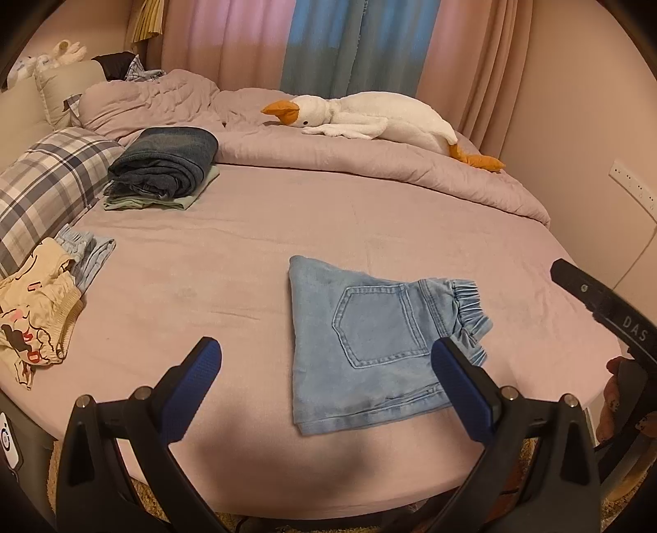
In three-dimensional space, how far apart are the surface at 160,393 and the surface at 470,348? About 304 millimeters.
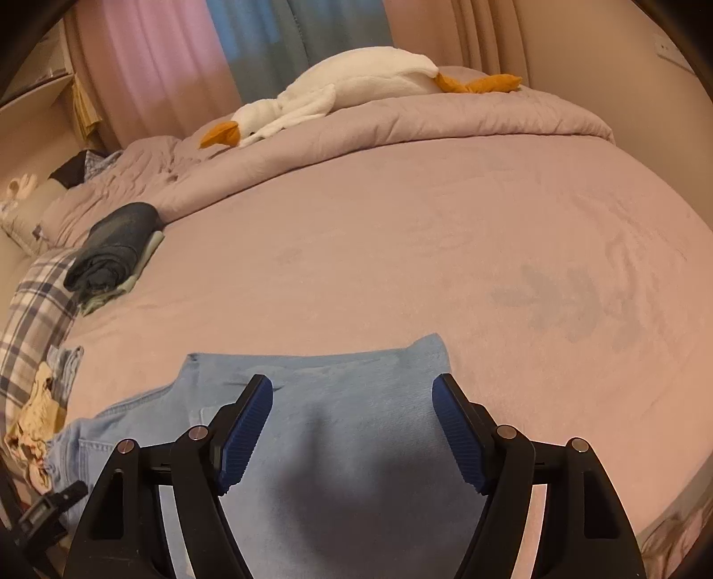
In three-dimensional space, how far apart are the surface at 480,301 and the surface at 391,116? About 428 millimeters.
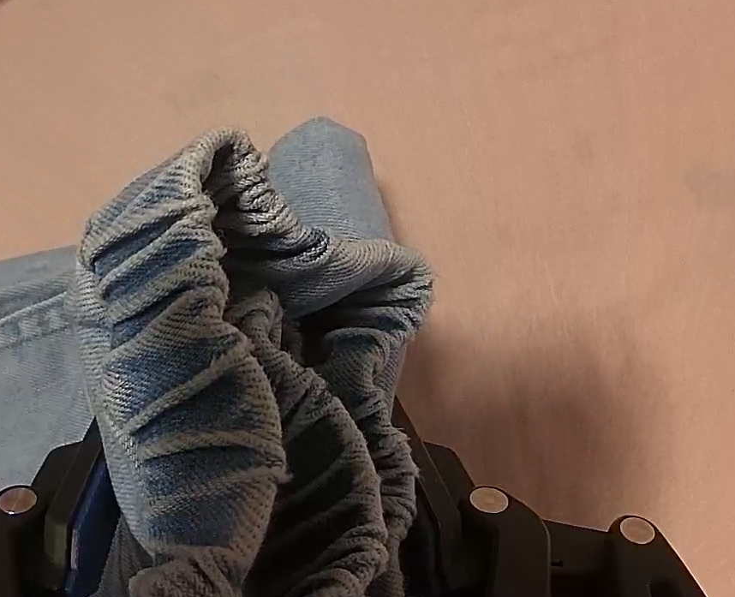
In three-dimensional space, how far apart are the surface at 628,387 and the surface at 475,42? About 145 millimeters.
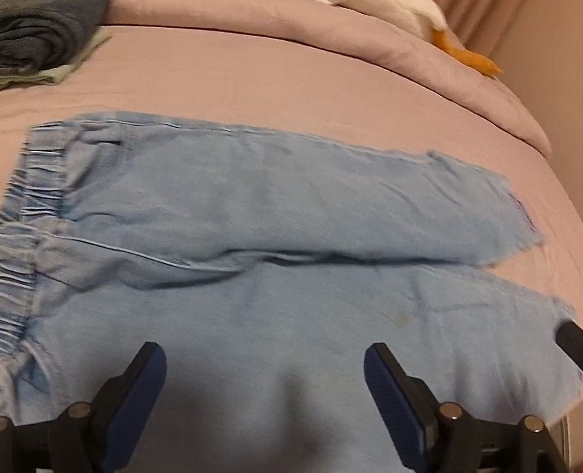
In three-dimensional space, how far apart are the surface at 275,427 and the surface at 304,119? About 297 millimeters.
